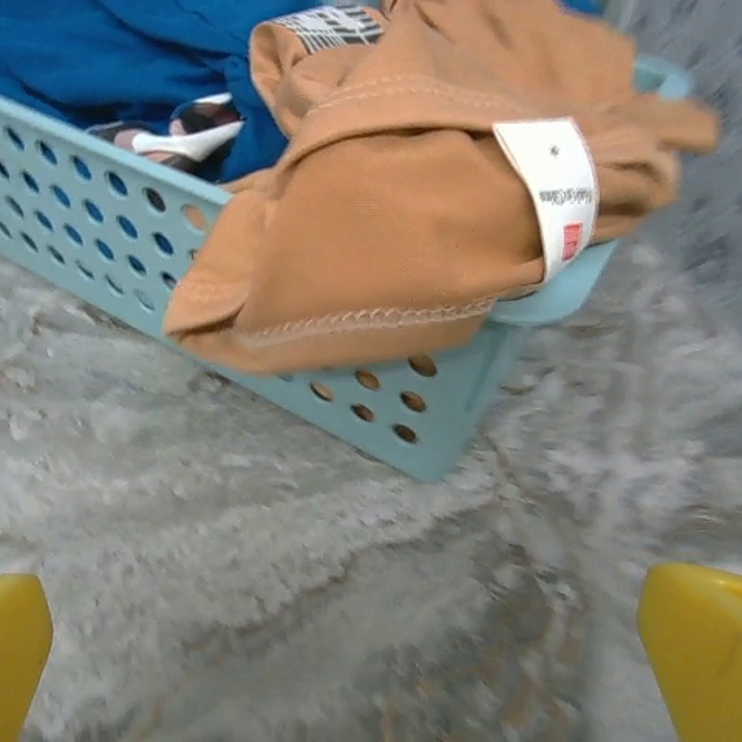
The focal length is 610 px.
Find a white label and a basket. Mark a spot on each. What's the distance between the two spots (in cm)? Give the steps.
White label: at (546, 150), depth ≈ 13.0 cm
Basket: at (93, 217), depth ≈ 19.9 cm
Offset in the image plane ≈ 12.6 cm
Depth offset = 19.9 - 13.0 = 6.9 cm
Distance = sqrt(offset in the image plane^2 + depth offset^2) = sqrt(12.6^2 + 6.9^2) = 14.4 cm
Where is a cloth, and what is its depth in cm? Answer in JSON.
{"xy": [371, 248], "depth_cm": 11.7}
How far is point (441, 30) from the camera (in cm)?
23.7
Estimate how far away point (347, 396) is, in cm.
18.7
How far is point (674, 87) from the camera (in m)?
0.245
